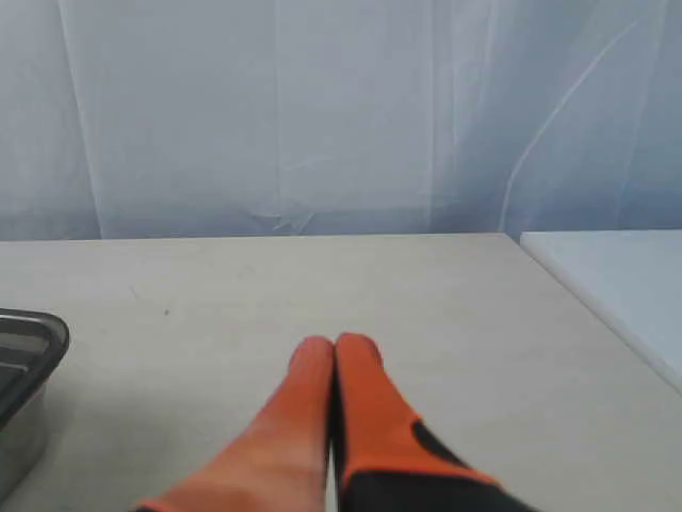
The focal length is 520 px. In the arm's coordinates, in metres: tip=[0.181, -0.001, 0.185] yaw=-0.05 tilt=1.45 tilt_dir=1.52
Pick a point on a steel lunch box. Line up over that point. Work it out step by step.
Steel lunch box: at (23, 357)
Going straight down, the gripper lands: below the picture
Error right in the picture ≈ -0.186 m
Error up in the picture ≈ 0.164 m
Picture right, in the arm's axes = (cos(yaw), sin(yaw)) = (cos(-0.05), sin(-0.05)) = (0.999, -0.050)
Picture up, in the arm's axes = (-sin(yaw), cos(yaw)) = (0.050, 0.999)
Move = error right × picture right + error up × picture up = -0.186 × (0.999, -0.050) + 0.164 × (0.050, 0.999) = (-0.178, 0.173) m
New position = tip + move = (0.181, -0.001) + (-0.178, 0.173) = (0.003, 0.172) m
Length of the move = √((-0.178)² + 0.173²) = 0.248 m
Already lined up (within 0.02 m)? 0.248 ≥ 0.02, so no
